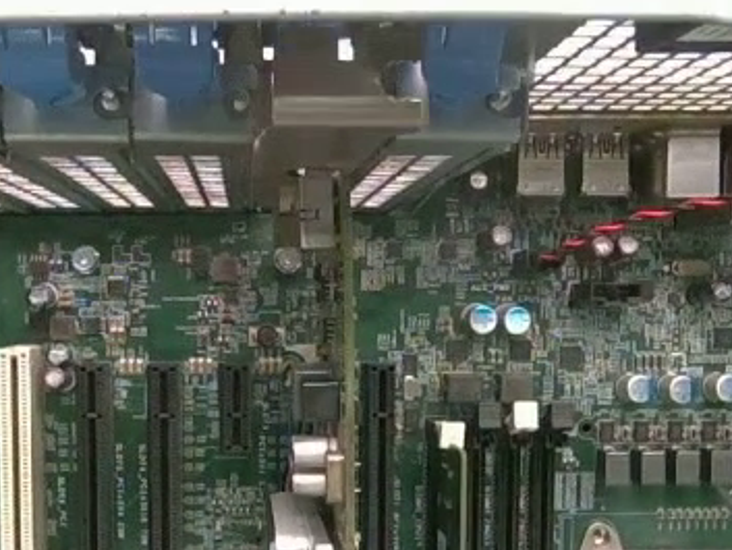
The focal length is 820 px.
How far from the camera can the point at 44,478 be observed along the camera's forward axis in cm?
22.2

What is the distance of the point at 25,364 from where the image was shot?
0.212 metres

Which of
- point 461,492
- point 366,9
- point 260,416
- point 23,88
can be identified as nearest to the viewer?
point 366,9

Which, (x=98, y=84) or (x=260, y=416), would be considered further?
(x=260, y=416)

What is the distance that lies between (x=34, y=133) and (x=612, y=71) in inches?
4.52

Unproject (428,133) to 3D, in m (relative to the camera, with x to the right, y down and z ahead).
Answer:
(0.009, -0.022, 0.133)

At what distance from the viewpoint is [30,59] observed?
0.112 meters

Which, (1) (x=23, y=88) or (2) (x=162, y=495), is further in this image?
(2) (x=162, y=495)

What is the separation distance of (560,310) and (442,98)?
132mm

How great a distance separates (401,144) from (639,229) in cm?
13.2

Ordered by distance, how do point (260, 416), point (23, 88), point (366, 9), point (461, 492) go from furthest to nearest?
point (260, 416) → point (461, 492) → point (23, 88) → point (366, 9)

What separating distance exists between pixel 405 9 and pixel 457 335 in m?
0.161

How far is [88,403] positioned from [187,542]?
5.0 cm

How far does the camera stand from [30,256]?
226 millimetres

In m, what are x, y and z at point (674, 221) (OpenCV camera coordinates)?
(0.087, -0.015, 0.246)

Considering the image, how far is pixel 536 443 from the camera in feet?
0.773

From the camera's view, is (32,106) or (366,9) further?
(32,106)

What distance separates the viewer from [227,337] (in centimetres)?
23.4

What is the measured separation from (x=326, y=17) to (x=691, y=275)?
0.629 ft

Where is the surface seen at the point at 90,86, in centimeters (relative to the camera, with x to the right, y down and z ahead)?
(-4.2, -2.9, 12.2)

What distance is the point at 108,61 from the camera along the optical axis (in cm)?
12.2

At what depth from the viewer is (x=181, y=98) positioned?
0.123 m

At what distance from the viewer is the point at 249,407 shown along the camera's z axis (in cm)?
23.2
